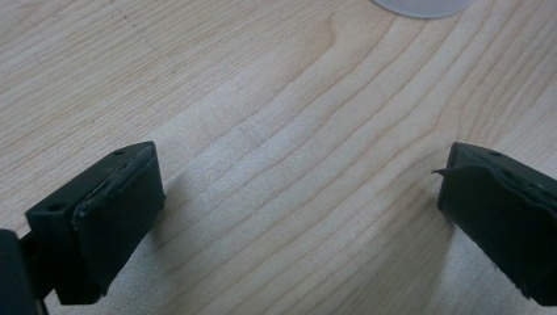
Work out how far the spot at column 407, row 229 is from the camera's viewpoint. In inches, please. Digits only. 3.6
Work out how far the spot at column 231, row 40 is from the camera's viewpoint. In inches, please. Digits only. 4.8
Work out how far the spot at column 325, row 281 is from the camera's viewpoint. In inches, please. Digits only. 3.4
Work out how far the spot at column 79, row 110 is from the camera's viewpoint. In inches, please. Digits only. 4.3
Work out how far the spot at column 327, row 122 is from the camera's viewpoint. In inches, please. Digits only. 4.2
